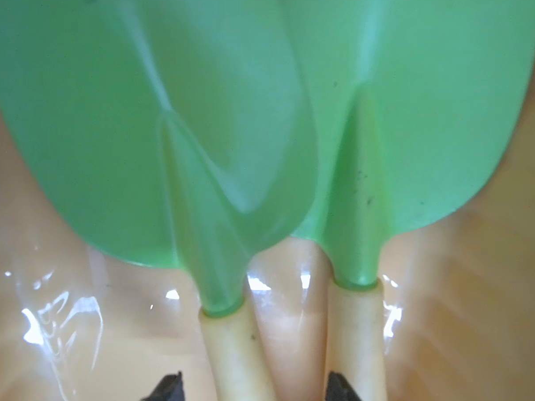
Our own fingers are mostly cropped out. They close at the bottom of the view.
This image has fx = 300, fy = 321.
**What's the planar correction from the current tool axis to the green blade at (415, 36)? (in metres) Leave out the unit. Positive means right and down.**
(0.036, -0.093)

